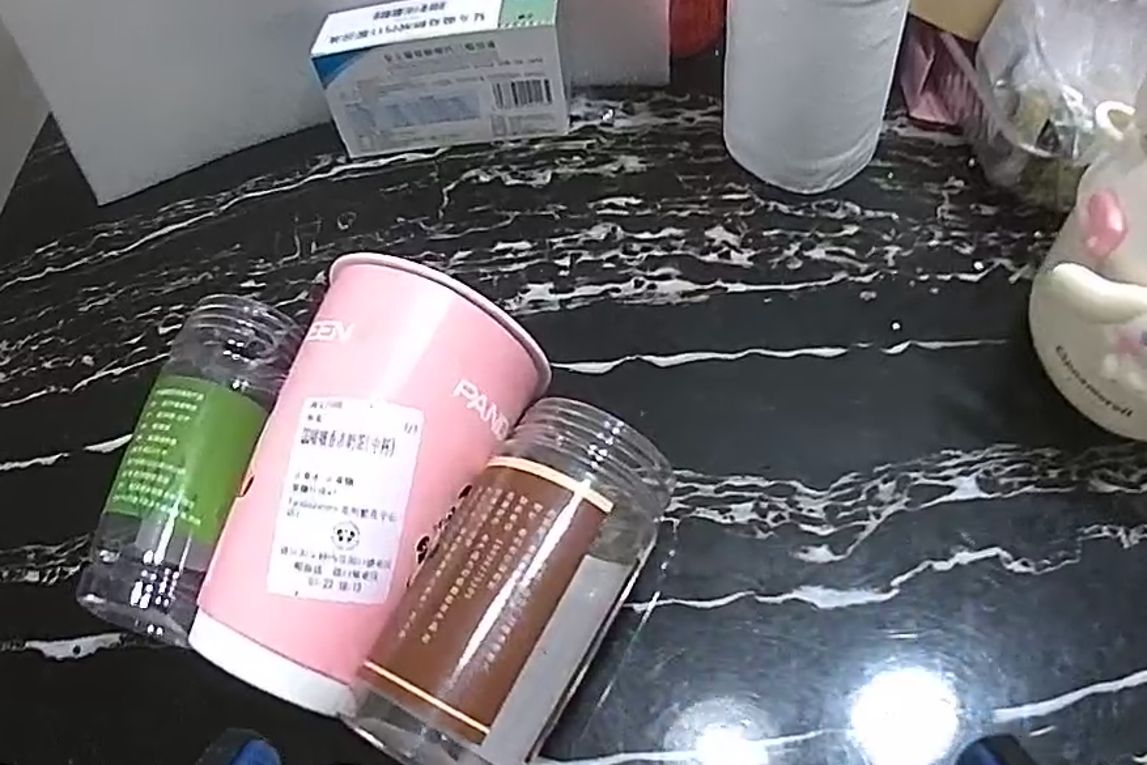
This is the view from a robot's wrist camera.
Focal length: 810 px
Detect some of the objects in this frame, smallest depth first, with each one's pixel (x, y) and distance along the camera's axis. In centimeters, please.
pink paper cup: [404, 381]; 23.9 cm
jar with green label: [179, 475]; 25.4 cm

